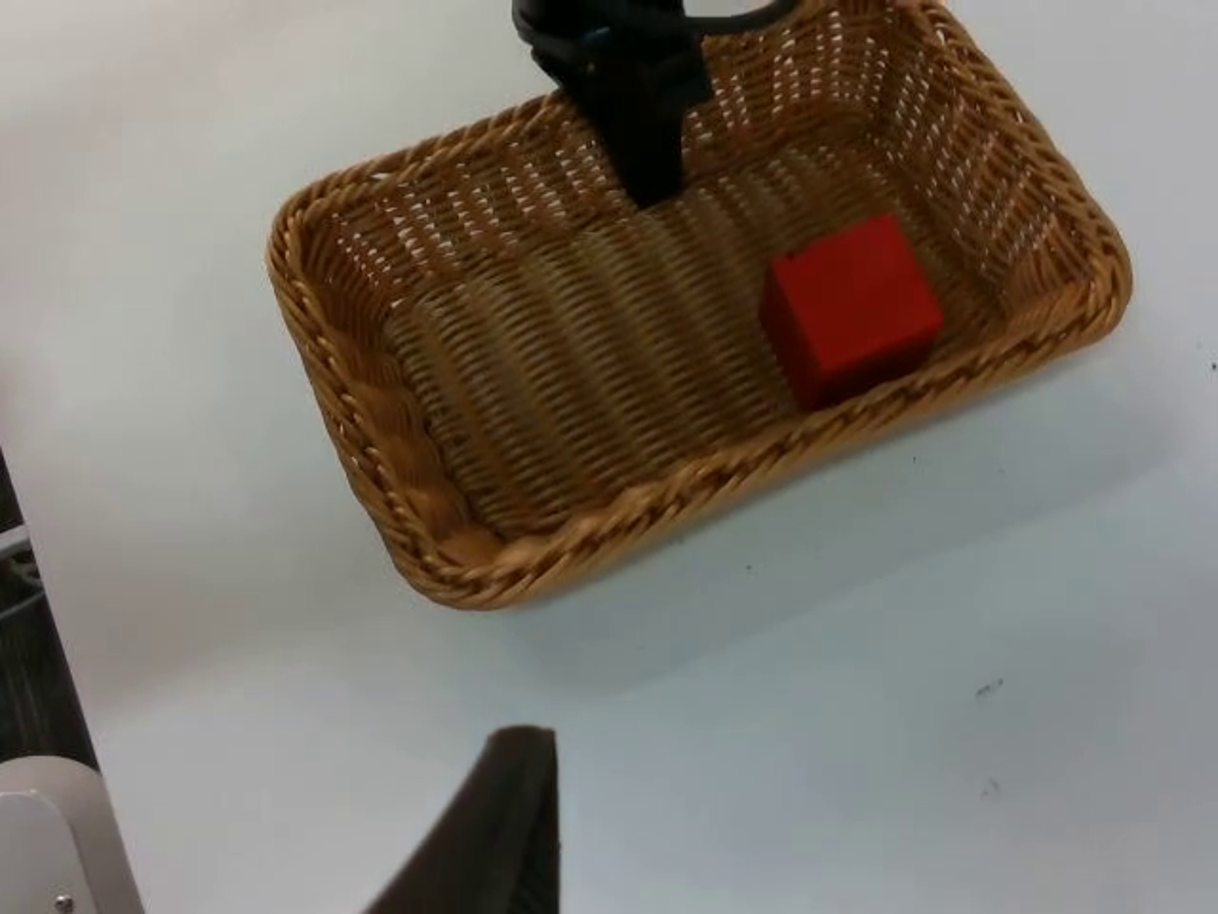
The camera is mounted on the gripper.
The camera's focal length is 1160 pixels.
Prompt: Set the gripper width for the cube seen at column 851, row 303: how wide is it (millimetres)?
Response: Around 64 millimetres.

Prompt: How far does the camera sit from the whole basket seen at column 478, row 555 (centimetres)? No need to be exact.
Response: Around 43 centimetres.

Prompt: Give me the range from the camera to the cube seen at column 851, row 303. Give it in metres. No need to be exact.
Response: Around 0.43 metres.

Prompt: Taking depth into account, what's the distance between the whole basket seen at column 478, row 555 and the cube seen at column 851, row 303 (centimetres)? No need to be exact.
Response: Around 17 centimetres.

